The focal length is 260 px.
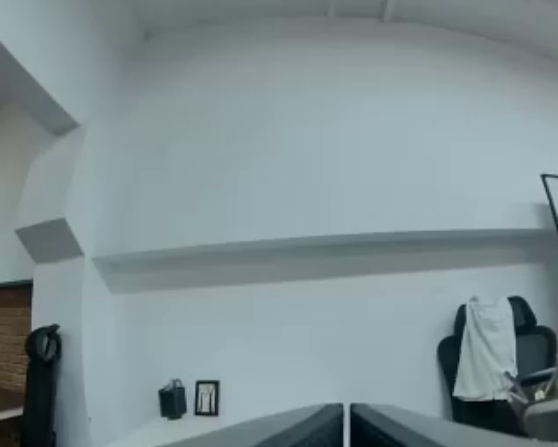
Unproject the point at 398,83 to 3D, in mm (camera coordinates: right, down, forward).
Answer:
(622, -804, 1320)

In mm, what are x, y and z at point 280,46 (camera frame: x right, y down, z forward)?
(-29, -1084, 1536)

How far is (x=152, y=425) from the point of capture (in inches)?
34.31

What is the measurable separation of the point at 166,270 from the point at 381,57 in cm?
167.3

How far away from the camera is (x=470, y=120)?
118.7 centimetres

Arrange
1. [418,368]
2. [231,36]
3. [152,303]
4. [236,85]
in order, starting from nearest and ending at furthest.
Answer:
[418,368] → [152,303] → [236,85] → [231,36]

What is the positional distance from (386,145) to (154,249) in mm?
1146

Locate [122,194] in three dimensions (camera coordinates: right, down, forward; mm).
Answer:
(-773, -157, 1288)

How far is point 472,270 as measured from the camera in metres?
1.070

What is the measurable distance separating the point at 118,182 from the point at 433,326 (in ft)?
5.539

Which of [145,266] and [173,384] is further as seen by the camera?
[145,266]

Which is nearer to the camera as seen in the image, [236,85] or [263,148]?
[263,148]

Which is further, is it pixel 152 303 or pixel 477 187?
pixel 152 303

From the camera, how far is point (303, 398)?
988 mm

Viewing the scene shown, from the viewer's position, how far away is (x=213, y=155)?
127.9 cm

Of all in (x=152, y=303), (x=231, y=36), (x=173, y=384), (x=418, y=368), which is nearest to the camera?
(x=418, y=368)

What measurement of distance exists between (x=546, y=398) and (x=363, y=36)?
1980 millimetres

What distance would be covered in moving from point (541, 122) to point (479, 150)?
2.200ft

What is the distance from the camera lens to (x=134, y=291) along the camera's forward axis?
1281 millimetres

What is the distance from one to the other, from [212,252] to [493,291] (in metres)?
1.401

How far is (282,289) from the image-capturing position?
1.177 m

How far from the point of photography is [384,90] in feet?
4.288

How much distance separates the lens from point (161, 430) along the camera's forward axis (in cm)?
82.1
